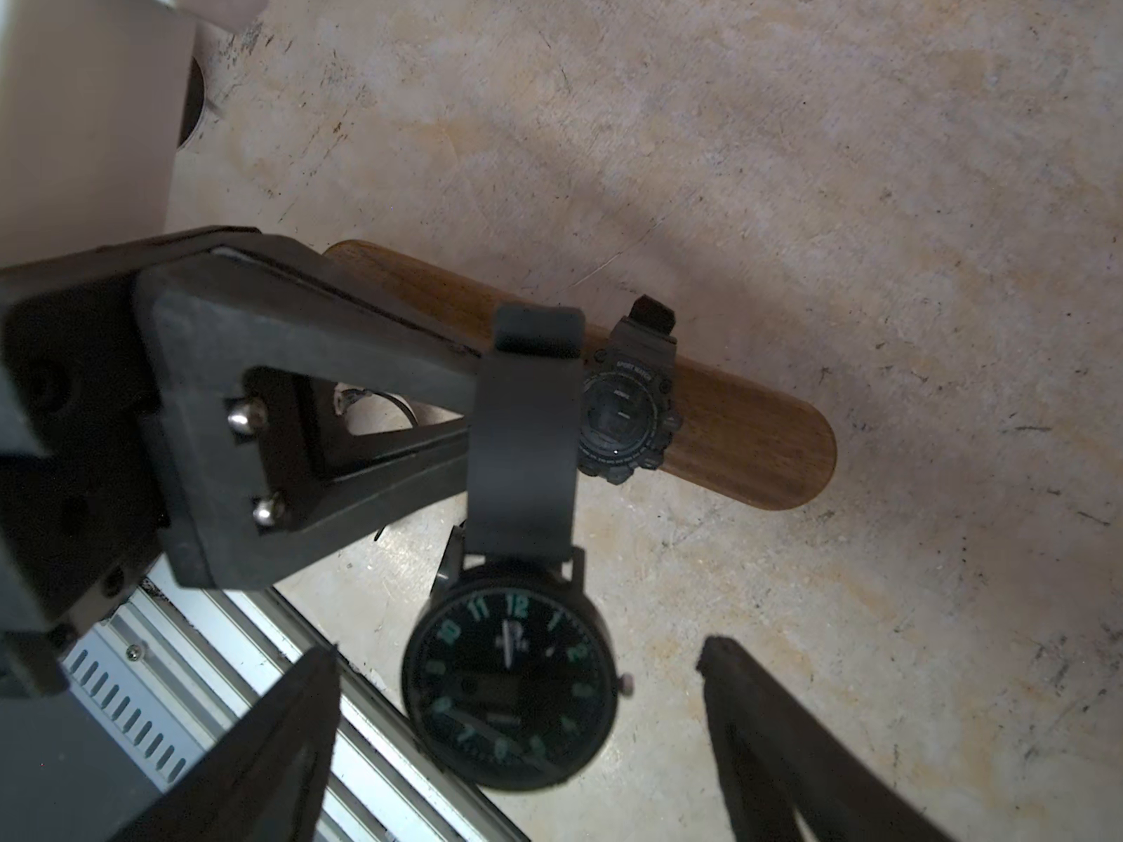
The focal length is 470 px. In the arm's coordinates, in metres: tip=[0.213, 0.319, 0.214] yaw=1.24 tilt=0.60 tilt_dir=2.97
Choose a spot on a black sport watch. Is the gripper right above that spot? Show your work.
Black sport watch: pixel (630, 422)
Going straight down, the gripper lands at: (518, 683)
Gap right in the picture ≈ 0.036 m
Gap up in the picture ≈ 0.061 m
Picture right, in the arm's axes = (cos(yaw), sin(yaw)) = (cos(1.24), sin(1.24)) = (0.325, 0.946)
Picture up, in the arm's axes = (-sin(yaw), cos(yaw)) = (-0.946, 0.325)
Move = gap right × picture right + gap up × picture up = 0.036 × (0.325, 0.946) + 0.061 × (-0.946, 0.325) = (-0.046, 0.054) m
Goal = tip + move = (0.213, 0.319) + (-0.046, 0.054) = (0.167, 0.373) m
Distance to move = √((-0.046)² + 0.054²) = 0.071 m
Lined up (within 0.02 m)? 0.071 ≥ 0.02, so no
